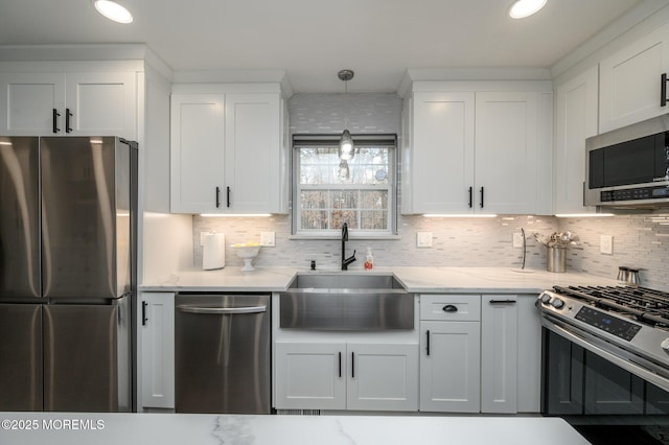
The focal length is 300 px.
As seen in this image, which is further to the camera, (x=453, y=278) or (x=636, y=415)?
(x=453, y=278)

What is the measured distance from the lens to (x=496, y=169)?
2.21 m

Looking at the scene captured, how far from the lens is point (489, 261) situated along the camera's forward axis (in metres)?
2.53

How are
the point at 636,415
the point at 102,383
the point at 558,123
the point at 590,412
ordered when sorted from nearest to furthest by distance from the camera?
the point at 636,415, the point at 590,412, the point at 102,383, the point at 558,123

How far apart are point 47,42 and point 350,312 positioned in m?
2.54

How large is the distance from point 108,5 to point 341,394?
2.51 meters

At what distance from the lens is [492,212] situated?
2219 mm

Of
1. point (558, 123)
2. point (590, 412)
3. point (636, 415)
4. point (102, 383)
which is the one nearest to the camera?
point (636, 415)

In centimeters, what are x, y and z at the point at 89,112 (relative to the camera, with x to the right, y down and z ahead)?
(-159, -71, 194)

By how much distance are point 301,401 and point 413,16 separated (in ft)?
7.61

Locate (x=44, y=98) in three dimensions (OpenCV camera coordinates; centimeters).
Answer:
(-188, -80, 195)

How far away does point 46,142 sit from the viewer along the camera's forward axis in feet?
5.61

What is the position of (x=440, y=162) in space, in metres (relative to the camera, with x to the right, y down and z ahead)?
(0.78, -0.44, 2.22)

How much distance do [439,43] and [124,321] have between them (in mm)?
2565

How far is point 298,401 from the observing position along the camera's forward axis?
72.9 inches

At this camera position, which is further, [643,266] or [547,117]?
[547,117]

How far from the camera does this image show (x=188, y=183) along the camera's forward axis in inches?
88.4

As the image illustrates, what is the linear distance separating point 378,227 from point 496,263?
1.02 metres

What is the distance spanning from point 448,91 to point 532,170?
84 centimetres

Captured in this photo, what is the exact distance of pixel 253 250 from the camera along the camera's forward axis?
7.74 feet

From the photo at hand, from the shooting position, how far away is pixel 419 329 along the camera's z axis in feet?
6.06

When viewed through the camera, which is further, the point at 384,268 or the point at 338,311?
the point at 384,268

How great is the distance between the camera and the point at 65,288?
172 centimetres
